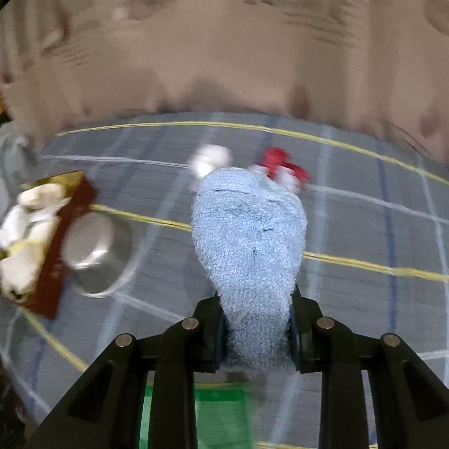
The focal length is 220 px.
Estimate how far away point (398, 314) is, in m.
0.207
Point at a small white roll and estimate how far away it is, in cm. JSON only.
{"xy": [210, 159], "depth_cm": 29.3}
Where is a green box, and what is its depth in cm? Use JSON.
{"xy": [219, 413], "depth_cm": 11.4}
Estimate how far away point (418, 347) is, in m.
0.180
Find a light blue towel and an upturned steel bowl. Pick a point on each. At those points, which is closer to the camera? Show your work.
Light blue towel: pixel (250, 239), depth ≈ 10.4 cm
Upturned steel bowl: pixel (92, 246), depth ≈ 20.7 cm
Depths: 10.4 < 20.7
Closer: light blue towel
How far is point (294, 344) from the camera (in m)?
0.074
